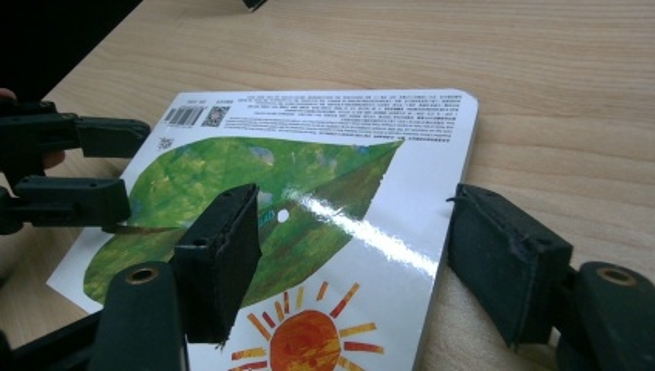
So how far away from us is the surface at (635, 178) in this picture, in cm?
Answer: Approximately 9.7 centimetres.
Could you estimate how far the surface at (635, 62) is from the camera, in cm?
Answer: 11.5 centimetres, roughly.
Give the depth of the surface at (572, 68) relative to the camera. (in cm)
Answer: Somewhere near 12.4 centimetres.
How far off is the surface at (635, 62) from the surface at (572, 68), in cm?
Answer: Just about 1.7 centimetres.
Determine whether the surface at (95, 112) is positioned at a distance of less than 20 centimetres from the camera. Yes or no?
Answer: no
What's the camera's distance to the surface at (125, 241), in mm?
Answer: Looks like 160 millimetres.
